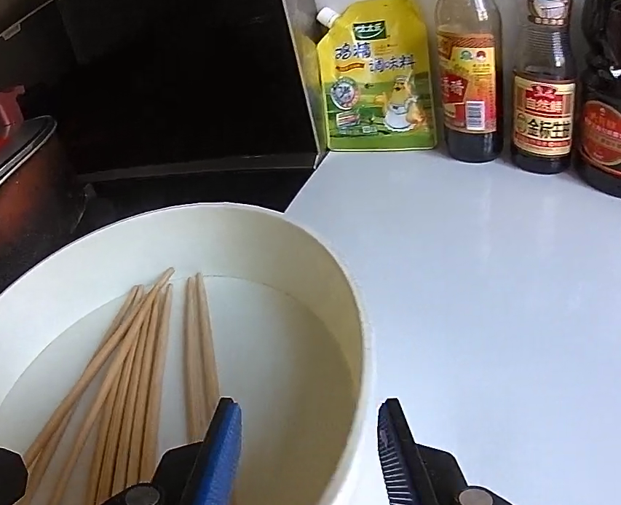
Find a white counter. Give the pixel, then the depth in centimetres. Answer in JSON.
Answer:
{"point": [525, 310], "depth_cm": 27.6}
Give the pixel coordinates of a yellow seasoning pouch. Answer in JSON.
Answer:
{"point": [379, 77]}
